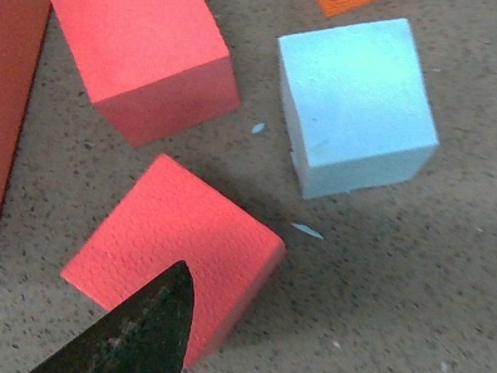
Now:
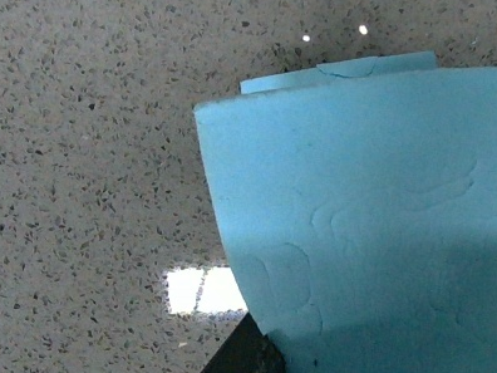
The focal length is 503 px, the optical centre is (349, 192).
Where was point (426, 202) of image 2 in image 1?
out of view
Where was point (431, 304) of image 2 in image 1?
out of view
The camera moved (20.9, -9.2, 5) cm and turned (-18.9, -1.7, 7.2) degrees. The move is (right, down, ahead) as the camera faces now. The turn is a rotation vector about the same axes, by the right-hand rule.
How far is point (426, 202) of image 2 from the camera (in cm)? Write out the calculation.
In image 1: out of view, so can't triangulate
Depth by eye: about 7.1 cm
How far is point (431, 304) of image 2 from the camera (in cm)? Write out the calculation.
In image 1: out of view, so can't triangulate
Depth by eye: about 7.3 cm
